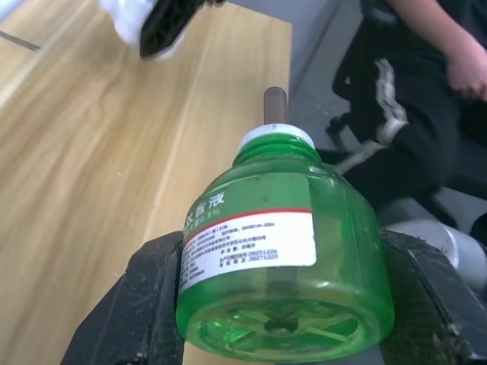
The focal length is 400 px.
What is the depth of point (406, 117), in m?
0.897
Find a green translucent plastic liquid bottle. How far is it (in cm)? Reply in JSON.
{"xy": [284, 284], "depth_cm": 6.6}
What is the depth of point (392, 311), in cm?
7.3
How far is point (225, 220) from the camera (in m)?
0.075
